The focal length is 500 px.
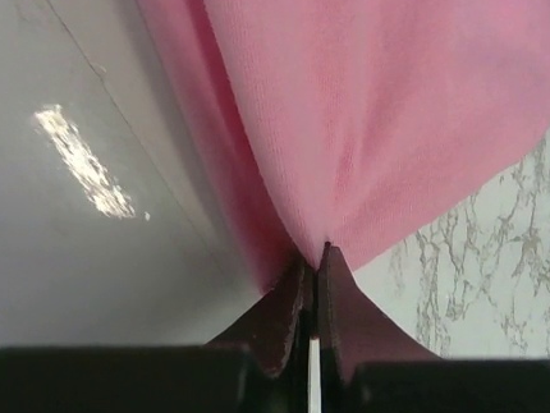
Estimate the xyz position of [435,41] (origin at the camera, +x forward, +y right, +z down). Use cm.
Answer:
(17.5, 5.8, -6.0)

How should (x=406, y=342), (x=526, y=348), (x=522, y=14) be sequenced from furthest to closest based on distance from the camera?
(x=526, y=348) → (x=522, y=14) → (x=406, y=342)

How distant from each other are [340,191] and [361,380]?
124 millimetres

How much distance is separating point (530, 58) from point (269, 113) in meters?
0.151

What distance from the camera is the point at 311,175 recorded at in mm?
143

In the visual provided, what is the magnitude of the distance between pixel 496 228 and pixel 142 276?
0.576 feet

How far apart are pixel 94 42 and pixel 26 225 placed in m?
0.041

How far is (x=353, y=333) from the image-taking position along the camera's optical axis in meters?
0.083

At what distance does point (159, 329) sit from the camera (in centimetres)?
13.0

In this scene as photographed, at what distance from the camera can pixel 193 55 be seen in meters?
0.122

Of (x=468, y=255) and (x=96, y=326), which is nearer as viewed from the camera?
(x=96, y=326)

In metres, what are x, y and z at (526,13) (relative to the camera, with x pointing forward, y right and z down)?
(0.208, 0.110, -0.085)

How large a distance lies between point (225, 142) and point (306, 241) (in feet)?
0.114

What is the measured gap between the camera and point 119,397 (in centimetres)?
3.3

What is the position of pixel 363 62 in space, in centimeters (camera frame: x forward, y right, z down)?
(15.6, 2.8, -4.6)

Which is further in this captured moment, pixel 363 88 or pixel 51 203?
pixel 363 88

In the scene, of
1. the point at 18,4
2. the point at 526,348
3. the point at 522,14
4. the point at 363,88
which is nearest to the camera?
the point at 18,4

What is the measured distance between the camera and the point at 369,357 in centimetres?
7.2

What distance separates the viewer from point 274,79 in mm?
129

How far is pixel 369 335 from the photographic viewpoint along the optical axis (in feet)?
0.269

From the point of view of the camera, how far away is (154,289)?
0.128 metres

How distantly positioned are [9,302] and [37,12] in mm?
59

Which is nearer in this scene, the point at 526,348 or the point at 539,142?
the point at 539,142
